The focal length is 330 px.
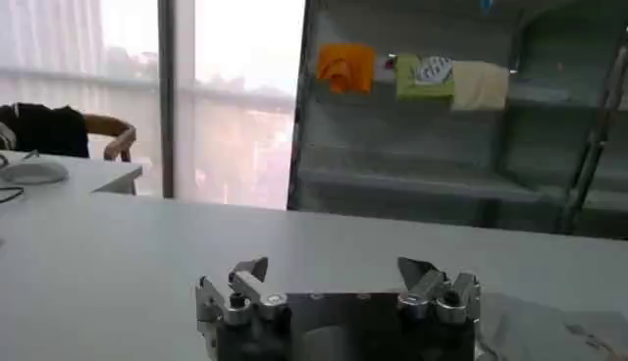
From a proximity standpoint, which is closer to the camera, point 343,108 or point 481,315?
point 481,315

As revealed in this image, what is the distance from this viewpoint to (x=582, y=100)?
3.589 ft

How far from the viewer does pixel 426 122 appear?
1514 mm

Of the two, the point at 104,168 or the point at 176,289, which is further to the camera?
the point at 104,168

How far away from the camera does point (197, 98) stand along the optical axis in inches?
67.78

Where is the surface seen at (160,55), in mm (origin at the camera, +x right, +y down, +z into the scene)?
(-794, -664, 1653)

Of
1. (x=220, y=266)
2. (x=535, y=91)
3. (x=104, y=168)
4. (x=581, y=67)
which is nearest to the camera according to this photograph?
(x=220, y=266)

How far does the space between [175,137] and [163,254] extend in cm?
151.3

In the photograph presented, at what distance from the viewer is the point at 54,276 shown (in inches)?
14.29

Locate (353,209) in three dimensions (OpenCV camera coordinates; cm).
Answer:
(19.2, 12.3, 160.8)

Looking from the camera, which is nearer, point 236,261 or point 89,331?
point 89,331

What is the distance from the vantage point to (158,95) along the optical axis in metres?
1.739

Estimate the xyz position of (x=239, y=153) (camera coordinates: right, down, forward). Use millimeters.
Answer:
(-415, -171, 1789)

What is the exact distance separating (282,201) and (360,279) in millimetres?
1444

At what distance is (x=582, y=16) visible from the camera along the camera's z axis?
130.1 centimetres

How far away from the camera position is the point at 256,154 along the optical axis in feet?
5.854

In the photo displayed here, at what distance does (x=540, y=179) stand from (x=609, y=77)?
0.500 meters

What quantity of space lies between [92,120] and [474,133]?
187.7 centimetres

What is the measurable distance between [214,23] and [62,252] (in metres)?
1.516

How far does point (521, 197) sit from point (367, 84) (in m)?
0.718

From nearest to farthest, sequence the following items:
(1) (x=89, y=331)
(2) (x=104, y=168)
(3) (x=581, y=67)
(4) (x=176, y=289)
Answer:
1. (1) (x=89, y=331)
2. (4) (x=176, y=289)
3. (2) (x=104, y=168)
4. (3) (x=581, y=67)

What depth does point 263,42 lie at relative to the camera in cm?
162.6

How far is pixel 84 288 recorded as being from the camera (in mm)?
347
